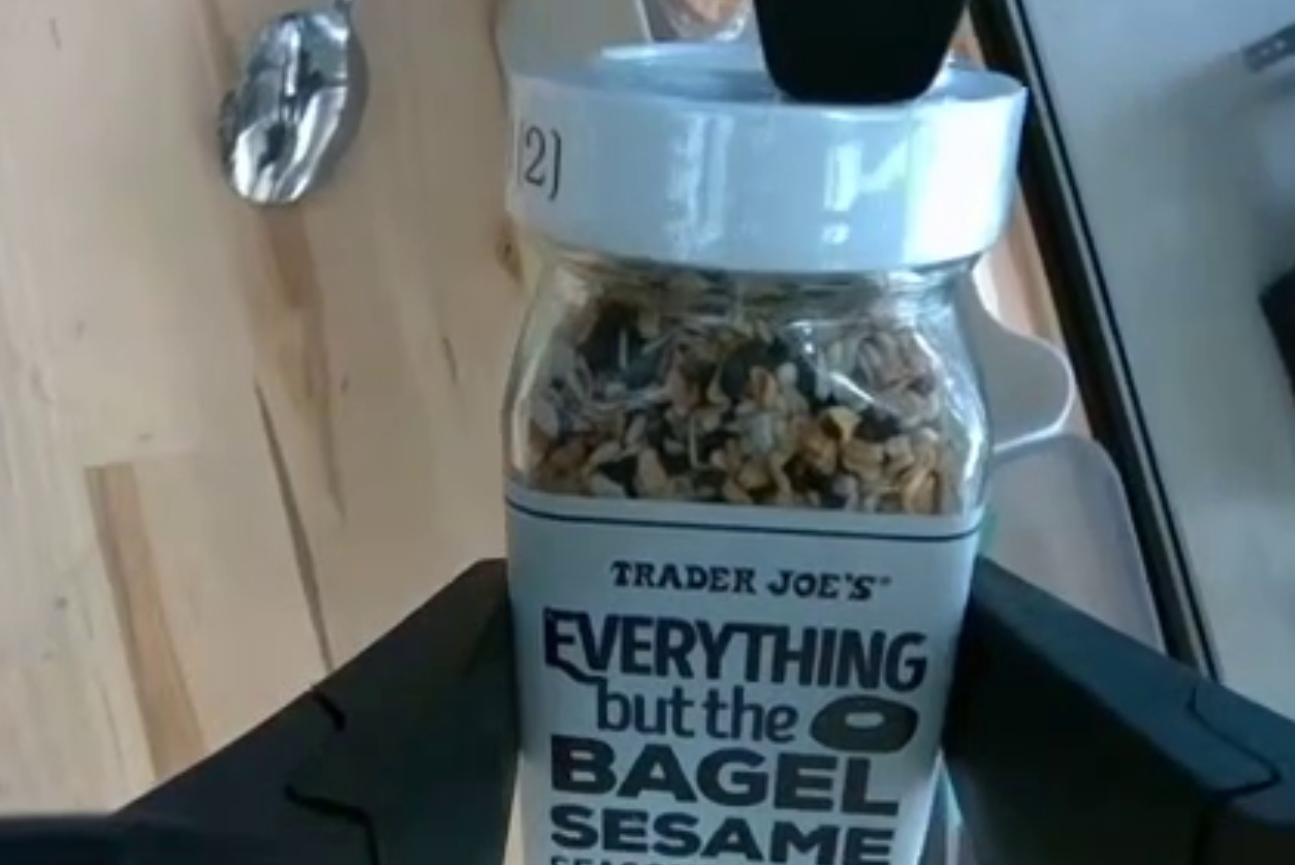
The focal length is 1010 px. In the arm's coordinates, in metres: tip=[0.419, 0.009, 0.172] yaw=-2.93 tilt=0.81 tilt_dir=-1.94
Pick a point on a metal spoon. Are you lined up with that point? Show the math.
Metal spoon: pixel (295, 103)
Where the gripper would land if lowered vertically: (744, 610)
Offset right in the image ≈ -0.029 m
Offset up in the image ≈ 0.151 m
Image right, in the arm's axes = (cos(yaw), sin(yaw)) = (cos(-2.93), sin(-2.93)) = (-0.978, -0.210)
Image up, in the arm's axes = (-sin(yaw), cos(yaw)) = (0.210, -0.978)
Move = offset right × image right + offset up × image up = -0.029 × (-0.978, -0.210) + 0.151 × (0.210, -0.978) = (0.060, -0.142) m
Goal = tip + move = (0.419, 0.009) + (0.060, -0.142) = (0.479, -0.133) m
Length of the move = √(0.060² + (-0.142)²) = 0.154 m
Lined up (within 0.02 m)? 0.154 ≥ 0.02, so no
